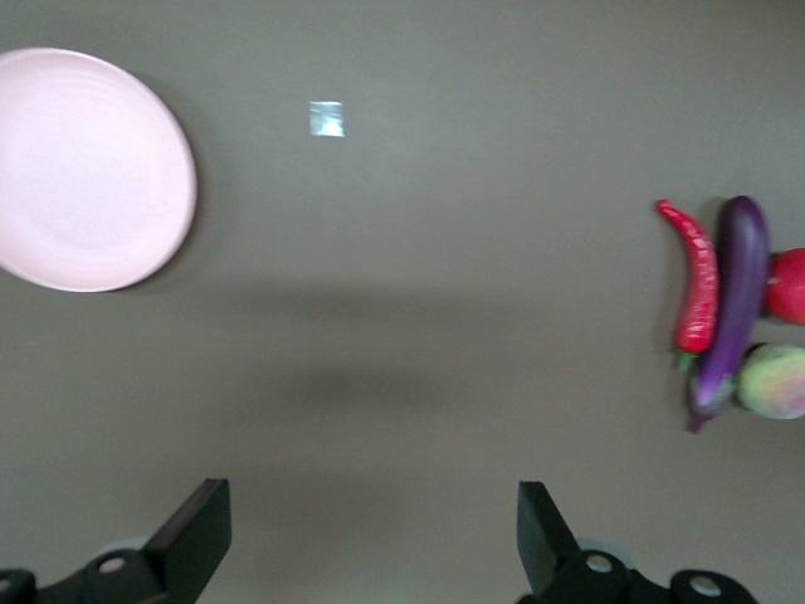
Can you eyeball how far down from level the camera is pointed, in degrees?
78
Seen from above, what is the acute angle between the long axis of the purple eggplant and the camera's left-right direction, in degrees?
86
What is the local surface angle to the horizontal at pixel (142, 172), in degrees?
1
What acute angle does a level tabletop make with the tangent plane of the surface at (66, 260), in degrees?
22
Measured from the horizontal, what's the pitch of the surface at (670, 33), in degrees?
0
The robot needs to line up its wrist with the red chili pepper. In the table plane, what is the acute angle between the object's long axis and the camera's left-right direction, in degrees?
77
